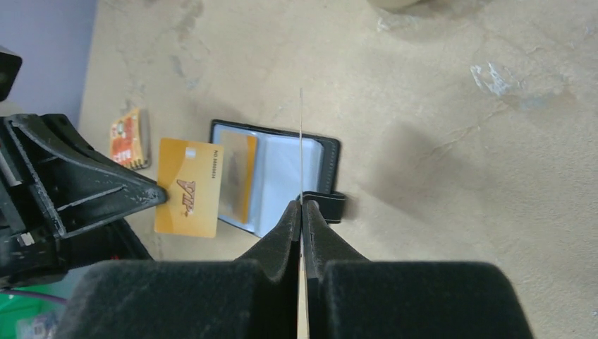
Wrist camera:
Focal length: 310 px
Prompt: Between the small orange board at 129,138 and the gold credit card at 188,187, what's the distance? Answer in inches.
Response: 9.2 inches

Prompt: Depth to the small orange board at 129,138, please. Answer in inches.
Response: 17.0 inches

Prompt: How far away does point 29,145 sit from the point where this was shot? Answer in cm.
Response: 23.1 centimetres

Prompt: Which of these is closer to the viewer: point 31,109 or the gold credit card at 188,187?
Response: the gold credit card at 188,187

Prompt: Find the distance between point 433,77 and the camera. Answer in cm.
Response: 19.8 centimetres

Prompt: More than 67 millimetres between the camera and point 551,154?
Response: yep

